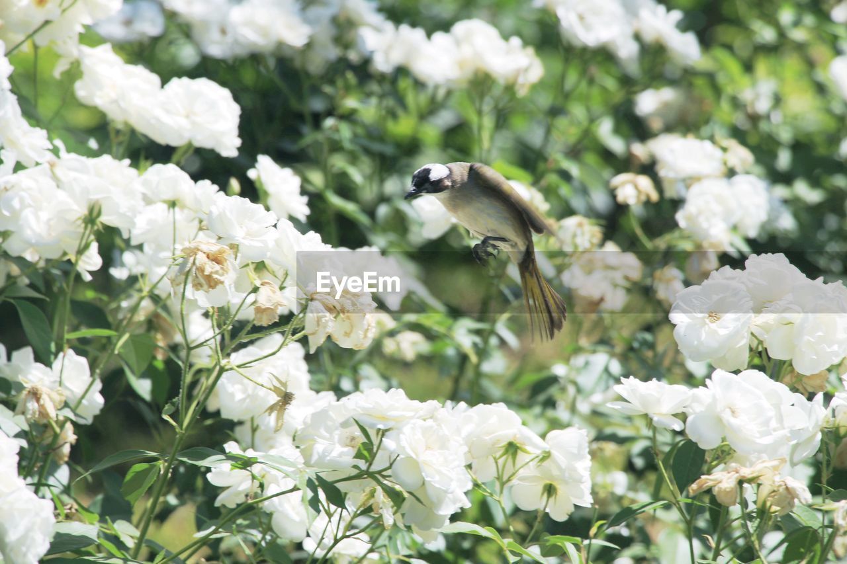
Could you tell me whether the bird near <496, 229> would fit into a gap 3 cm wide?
No.

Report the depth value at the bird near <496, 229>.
118.3 cm.

